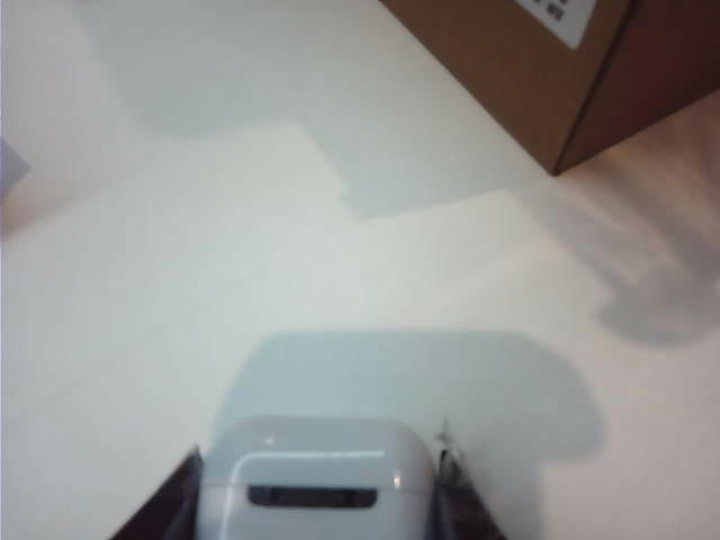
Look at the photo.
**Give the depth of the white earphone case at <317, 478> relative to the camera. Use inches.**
It's roughly 3.2in from the lens.

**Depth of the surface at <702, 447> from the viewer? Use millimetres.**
I'd estimate 113mm.

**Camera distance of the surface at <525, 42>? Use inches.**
Roughly 5.1in from the viewpoint.

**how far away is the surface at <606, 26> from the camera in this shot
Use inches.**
That's 4.2in.

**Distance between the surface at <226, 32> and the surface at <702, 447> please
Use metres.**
Straight line: 0.185m.

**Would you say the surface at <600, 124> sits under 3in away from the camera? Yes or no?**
no

